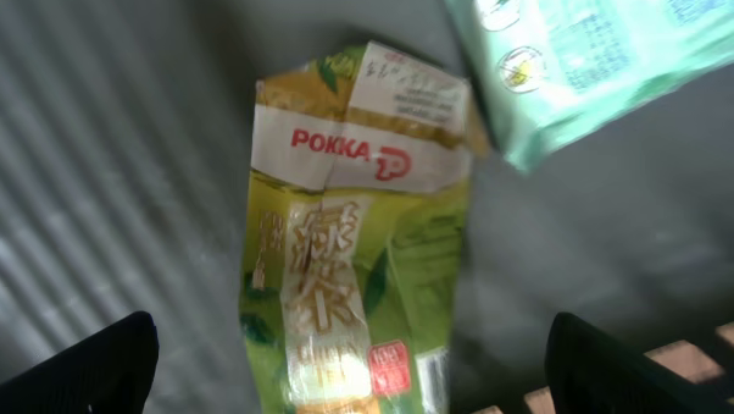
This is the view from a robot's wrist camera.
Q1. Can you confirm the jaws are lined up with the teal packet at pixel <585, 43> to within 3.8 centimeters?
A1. no

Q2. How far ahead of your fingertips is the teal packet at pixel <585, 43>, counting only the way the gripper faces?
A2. 5 centimeters

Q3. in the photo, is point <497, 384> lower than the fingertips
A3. yes

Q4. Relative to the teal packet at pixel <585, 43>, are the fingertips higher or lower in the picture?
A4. lower

